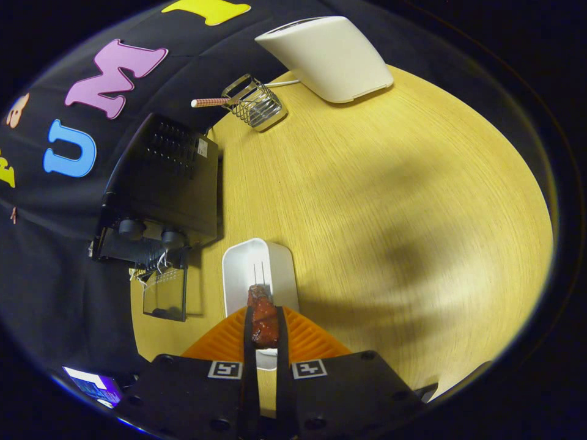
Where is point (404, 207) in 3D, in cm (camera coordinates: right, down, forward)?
(11.1, -1.5, 17.7)

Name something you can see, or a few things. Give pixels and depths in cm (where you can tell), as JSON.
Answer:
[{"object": "black toaster oven", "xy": [166, 177], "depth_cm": 23.7}, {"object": "lit screen", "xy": [95, 385]}, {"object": "wire basket", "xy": [255, 104]}, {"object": "yellow wooden table", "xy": [386, 201], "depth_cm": 19.0}, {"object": "white oblong dish", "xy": [282, 269], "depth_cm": 19.6}, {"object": "white appliance", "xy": [328, 55]}]

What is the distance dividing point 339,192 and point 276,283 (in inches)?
5.21

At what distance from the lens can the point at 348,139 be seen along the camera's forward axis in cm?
24.0

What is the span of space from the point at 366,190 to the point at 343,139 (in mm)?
95

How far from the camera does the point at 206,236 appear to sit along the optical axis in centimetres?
27.5

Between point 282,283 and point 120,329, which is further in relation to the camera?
point 120,329

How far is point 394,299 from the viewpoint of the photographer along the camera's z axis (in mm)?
151

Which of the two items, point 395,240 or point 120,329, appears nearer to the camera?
point 395,240

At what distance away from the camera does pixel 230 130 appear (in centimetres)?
44.3

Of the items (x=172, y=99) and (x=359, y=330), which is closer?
(x=359, y=330)

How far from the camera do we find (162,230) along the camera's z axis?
229mm

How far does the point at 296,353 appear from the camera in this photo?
2.98 inches

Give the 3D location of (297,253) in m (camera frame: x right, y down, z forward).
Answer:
(0.005, 0.043, 0.224)

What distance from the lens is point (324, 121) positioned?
27.4 centimetres

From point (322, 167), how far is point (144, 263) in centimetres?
49.9

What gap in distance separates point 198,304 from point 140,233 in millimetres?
177

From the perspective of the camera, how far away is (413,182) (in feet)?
0.584
